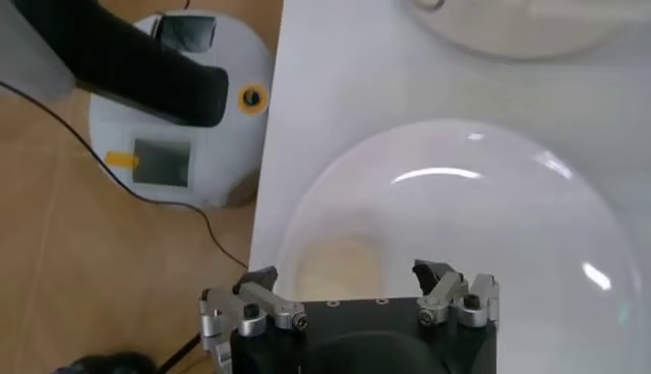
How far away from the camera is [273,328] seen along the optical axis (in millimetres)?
145

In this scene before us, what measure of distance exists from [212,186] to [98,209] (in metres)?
0.60

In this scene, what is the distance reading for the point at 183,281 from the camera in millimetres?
1148

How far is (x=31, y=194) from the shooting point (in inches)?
49.58

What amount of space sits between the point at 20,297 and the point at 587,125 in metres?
1.69

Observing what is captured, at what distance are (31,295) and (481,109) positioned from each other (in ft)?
5.18

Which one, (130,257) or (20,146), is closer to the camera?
(130,257)

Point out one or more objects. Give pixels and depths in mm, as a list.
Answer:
- plate [458, 224]: 311 mm
- pale baozi [340, 264]: 314 mm

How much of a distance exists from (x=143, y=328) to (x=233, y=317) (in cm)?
123.2

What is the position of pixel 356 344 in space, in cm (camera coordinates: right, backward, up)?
(1.1, -13.1, -6.0)

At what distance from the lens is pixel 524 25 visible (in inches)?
11.17

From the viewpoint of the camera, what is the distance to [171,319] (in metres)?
1.14

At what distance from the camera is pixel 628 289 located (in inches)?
11.42

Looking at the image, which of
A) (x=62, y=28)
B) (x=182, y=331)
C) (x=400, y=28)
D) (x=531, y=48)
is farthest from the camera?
(x=182, y=331)

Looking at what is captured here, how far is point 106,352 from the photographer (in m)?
1.15

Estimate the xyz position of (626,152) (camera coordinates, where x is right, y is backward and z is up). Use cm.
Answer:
(27.3, -30.7, 3.5)

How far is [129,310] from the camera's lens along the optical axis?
1160mm
